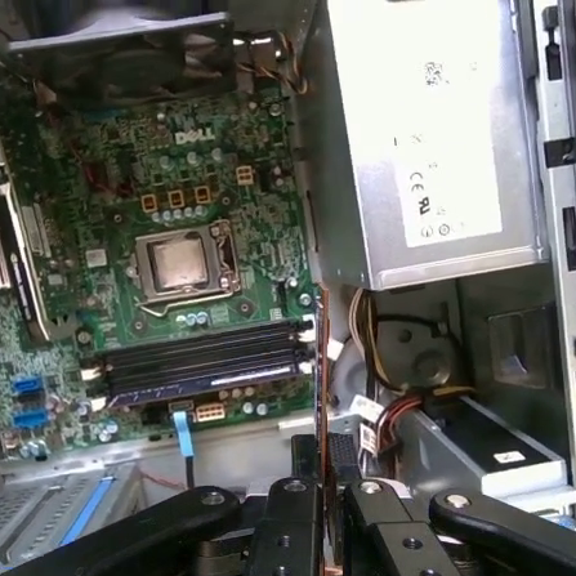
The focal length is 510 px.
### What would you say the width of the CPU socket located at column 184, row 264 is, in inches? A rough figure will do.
2 inches

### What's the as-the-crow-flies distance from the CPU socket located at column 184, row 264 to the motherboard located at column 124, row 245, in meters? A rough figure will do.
0.04 meters

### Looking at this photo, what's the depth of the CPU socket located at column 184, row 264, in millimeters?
350 millimeters

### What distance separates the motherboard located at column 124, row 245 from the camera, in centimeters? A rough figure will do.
35 centimeters

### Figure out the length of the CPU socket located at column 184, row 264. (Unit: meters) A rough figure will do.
0.07 meters

